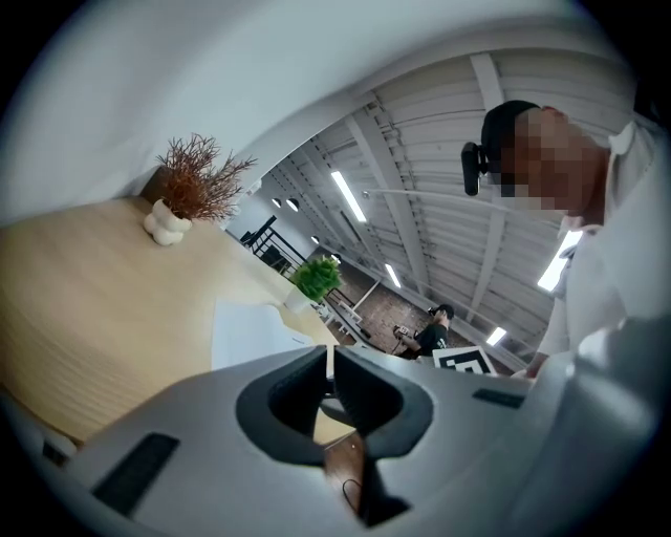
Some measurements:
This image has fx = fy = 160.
What is the depth value of the spot at pixel column 455, row 275? Use a full sentence.
The spot at pixel column 455, row 275 sits about 3.02 meters away.

Say the depth of the spot at pixel column 228, row 346. Tell me briefly.
About 0.23 meters.

Tell me the distance from the camera to the spot at pixel column 426, row 248. Tell me briefly.
3.19 meters or so.

The spot at pixel column 446, row 298 vs the spot at pixel column 266, row 324: how much deeper into the scene is the first? Tell me briefly.
Just about 3.30 meters.

